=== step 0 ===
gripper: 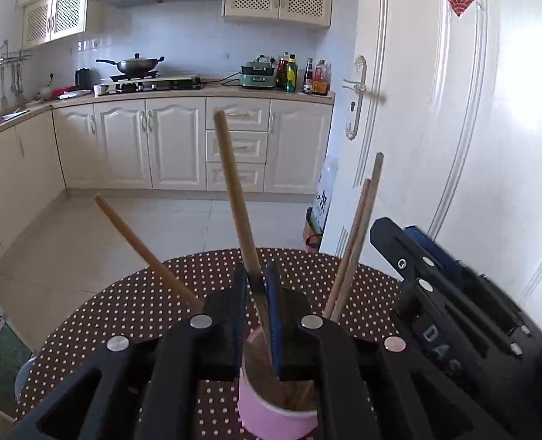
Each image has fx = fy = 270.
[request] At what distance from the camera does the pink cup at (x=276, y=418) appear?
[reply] about 13.4 centimeters
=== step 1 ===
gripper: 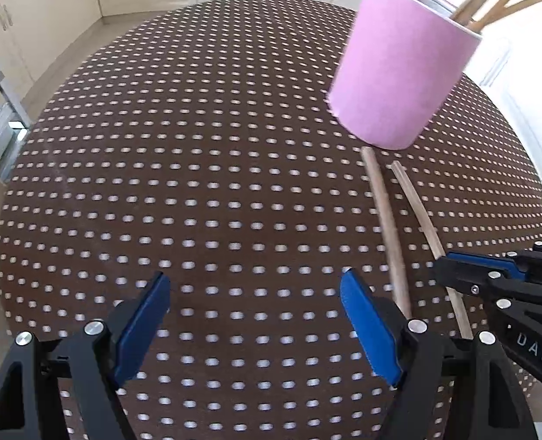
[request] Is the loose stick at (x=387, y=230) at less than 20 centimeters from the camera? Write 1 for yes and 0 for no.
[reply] 1
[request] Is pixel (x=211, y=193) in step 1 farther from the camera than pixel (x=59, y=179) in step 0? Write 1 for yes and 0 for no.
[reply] 0
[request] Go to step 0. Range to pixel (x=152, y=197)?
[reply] about 183.5 centimeters
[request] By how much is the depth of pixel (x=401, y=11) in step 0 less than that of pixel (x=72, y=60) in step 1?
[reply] 71.2 centimeters
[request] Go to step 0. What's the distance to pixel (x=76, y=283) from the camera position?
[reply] about 108.9 centimeters
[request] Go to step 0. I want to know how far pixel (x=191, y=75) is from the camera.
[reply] about 179.8 centimeters
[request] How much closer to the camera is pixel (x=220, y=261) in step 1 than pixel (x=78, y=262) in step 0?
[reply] 106.5 centimeters
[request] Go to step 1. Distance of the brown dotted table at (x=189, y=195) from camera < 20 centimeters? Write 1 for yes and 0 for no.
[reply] 1
